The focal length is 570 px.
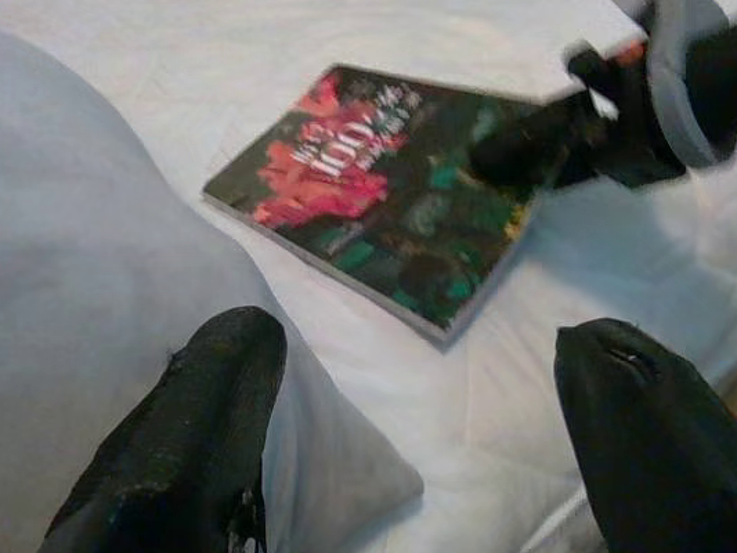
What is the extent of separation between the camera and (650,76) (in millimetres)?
235

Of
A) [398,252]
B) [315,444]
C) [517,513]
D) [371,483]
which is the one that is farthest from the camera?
[398,252]

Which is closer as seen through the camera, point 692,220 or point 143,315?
point 143,315

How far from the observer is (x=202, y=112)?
0.46m

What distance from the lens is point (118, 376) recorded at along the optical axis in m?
0.14

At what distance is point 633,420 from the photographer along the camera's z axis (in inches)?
2.92

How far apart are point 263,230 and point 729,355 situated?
30.2 centimetres

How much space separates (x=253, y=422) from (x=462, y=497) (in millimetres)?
206

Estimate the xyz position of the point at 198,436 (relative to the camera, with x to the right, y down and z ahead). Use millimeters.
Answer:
(-20, 19, 65)

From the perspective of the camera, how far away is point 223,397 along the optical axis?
0.237 feet

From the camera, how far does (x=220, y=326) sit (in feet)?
0.30

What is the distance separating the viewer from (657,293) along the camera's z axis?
33.3 cm

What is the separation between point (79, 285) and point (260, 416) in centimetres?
8.9

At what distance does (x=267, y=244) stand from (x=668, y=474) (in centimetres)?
30.2

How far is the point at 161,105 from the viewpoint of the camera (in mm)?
471

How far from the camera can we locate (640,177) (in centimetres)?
27.6

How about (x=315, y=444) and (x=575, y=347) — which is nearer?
(x=575, y=347)

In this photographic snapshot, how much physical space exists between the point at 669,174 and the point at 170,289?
0.743ft

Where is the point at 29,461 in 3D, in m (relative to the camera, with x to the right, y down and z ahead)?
(-0.074, 0.040, 0.121)

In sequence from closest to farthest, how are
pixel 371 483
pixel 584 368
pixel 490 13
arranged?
pixel 584 368
pixel 371 483
pixel 490 13

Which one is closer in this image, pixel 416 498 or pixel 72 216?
pixel 72 216

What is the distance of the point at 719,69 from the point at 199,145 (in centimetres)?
33.5

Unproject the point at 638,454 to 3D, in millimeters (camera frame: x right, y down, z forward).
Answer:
(35, 23, 73)
